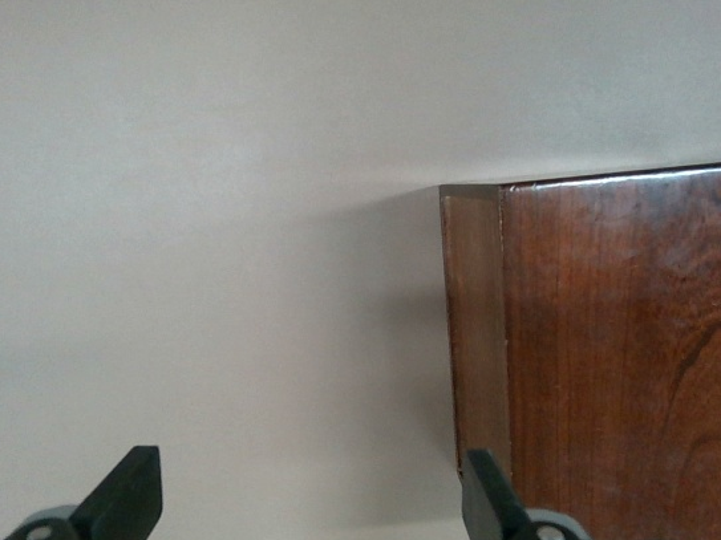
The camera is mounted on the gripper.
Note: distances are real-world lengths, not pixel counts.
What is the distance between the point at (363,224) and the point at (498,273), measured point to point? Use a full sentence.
The actual distance between the point at (363,224) and the point at (498,273) is close to 22.6 cm.

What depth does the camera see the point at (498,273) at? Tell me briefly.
The depth of the point at (498,273) is 37.9 cm.

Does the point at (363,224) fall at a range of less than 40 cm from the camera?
Nope.

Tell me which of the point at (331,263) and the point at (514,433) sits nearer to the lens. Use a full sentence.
Of the point at (331,263) and the point at (514,433), nearest the camera position is the point at (514,433).

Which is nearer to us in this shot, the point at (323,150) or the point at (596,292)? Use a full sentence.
Of the point at (323,150) and the point at (596,292), nearest the camera position is the point at (596,292).

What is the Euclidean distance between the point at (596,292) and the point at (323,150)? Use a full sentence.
The Euclidean distance from the point at (596,292) to the point at (323,150) measures 31.7 cm.

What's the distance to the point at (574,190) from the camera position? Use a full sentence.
From where the picture was taken, the point at (574,190) is about 36.5 cm away.

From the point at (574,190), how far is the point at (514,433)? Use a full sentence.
The 3D distance between the point at (574,190) and the point at (514,433) comes to 18.4 cm.

